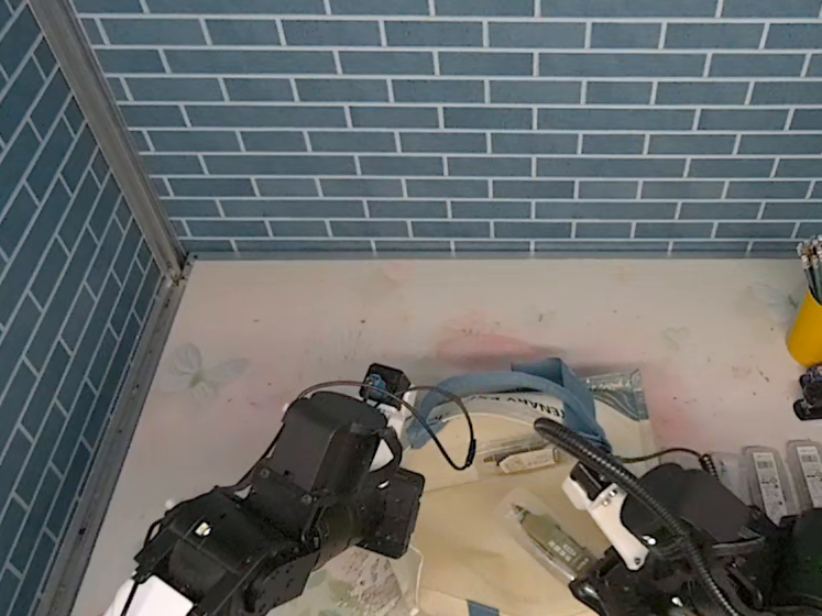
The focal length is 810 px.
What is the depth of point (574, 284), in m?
1.23
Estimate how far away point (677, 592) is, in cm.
59.4
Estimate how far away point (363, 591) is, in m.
0.91
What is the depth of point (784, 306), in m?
1.19
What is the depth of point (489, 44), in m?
1.01
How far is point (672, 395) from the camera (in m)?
1.08
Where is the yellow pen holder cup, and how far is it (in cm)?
(819, 336), 104.6 cm
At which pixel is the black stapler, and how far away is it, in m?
(821, 398), 1.048 m
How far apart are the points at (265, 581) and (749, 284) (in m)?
0.91
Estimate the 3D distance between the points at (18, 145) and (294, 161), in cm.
34.0
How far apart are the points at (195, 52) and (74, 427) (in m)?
0.49
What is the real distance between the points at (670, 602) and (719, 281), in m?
0.71
